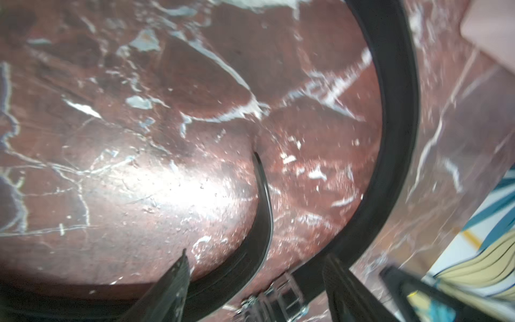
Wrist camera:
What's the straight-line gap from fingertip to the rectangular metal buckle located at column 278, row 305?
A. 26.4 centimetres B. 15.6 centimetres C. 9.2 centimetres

B

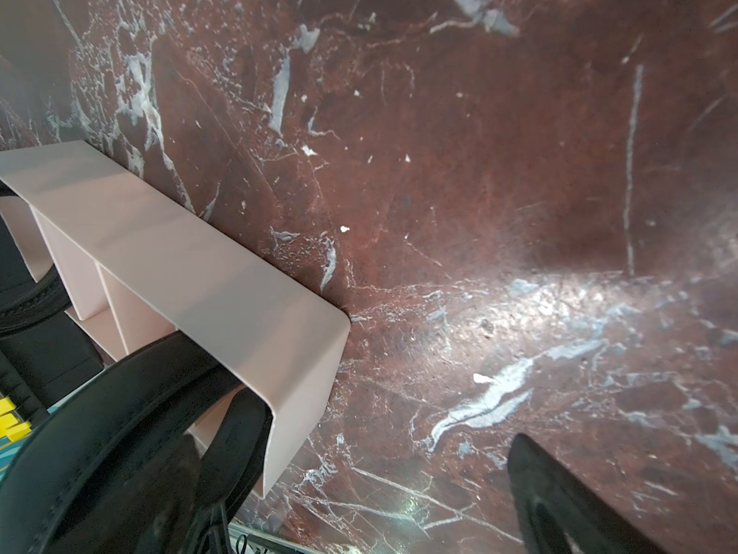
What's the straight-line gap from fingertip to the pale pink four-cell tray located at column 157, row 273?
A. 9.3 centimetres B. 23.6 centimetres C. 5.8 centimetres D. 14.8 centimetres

D

